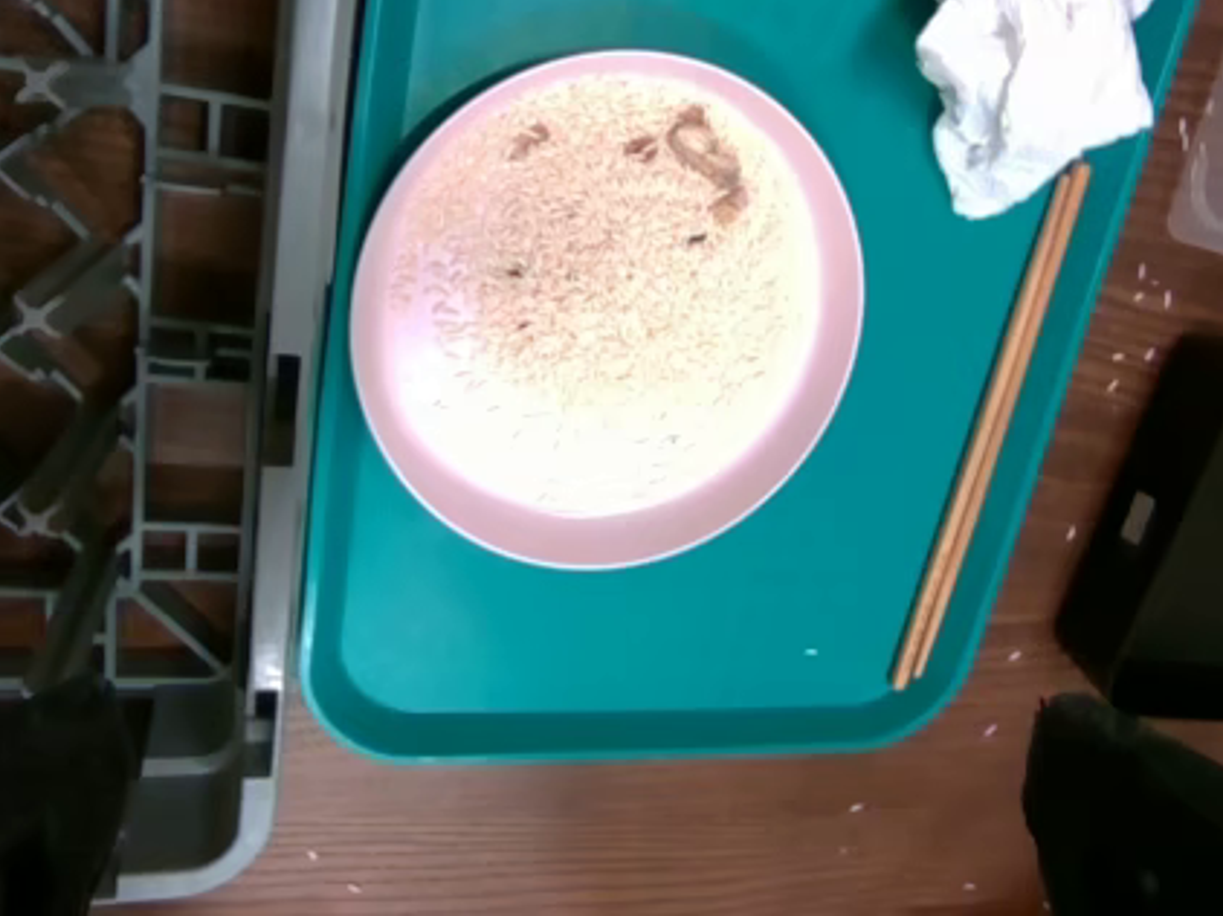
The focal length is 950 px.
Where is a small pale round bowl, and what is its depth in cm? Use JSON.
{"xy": [633, 537], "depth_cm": 37.0}
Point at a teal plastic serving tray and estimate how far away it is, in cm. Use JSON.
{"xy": [485, 656], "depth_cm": 38.4}
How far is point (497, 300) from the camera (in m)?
0.33
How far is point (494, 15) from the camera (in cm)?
30.5
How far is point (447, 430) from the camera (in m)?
0.34
